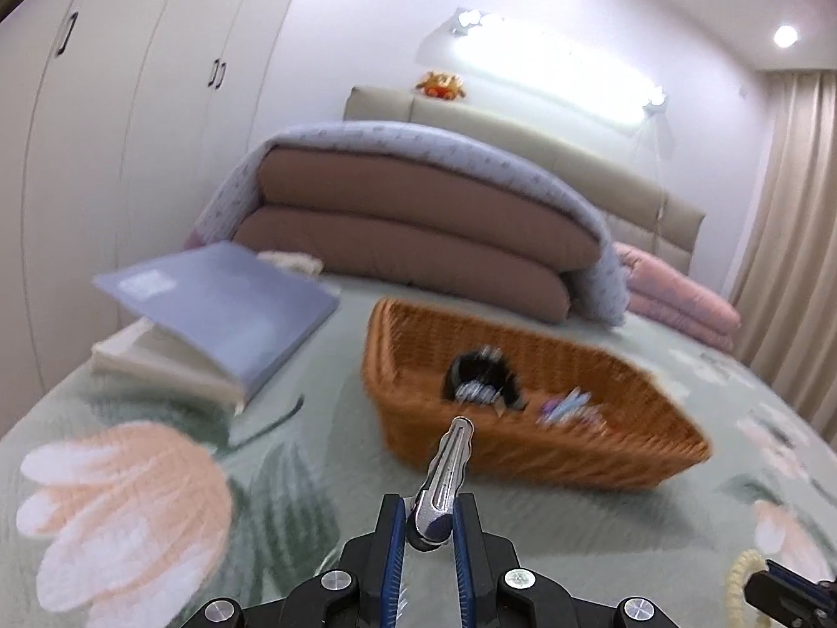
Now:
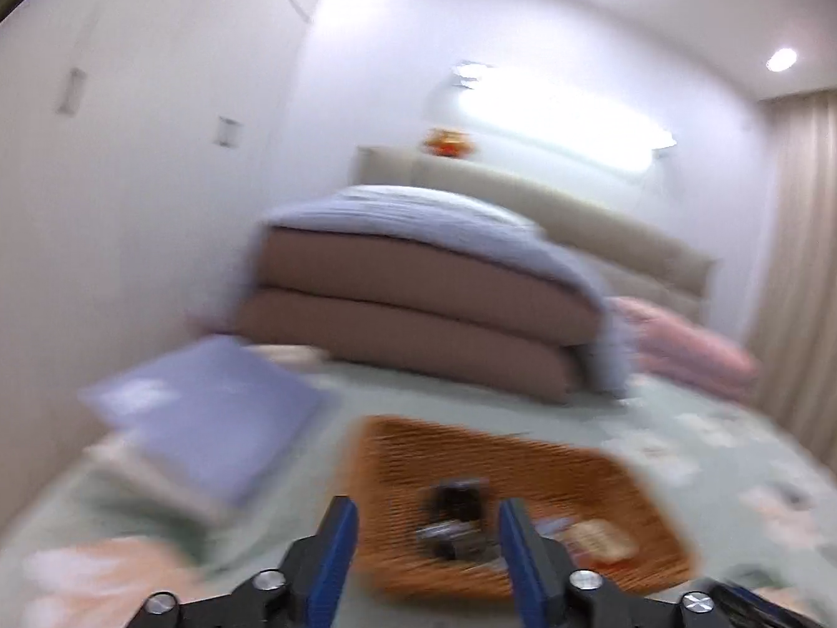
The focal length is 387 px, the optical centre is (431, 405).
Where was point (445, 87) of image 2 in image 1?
[441, 33]
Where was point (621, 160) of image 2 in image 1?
[615, 112]
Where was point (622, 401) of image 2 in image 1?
[616, 329]
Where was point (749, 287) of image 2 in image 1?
[737, 245]
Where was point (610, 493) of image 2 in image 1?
[621, 386]
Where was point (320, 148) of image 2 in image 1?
[311, 89]
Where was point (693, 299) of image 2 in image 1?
[681, 249]
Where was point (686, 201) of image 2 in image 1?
[679, 157]
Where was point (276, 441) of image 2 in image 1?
[290, 330]
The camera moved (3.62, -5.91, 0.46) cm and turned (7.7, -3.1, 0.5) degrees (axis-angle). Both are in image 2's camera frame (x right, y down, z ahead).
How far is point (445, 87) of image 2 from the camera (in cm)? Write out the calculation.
In image 1: (441, 33)
Lens distortion: too large to triangulate
Depth ≈ 142.6 cm
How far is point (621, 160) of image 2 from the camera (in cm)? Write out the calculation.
In image 1: (615, 112)
Lens distortion: too large to triangulate
Depth ≈ 153.2 cm
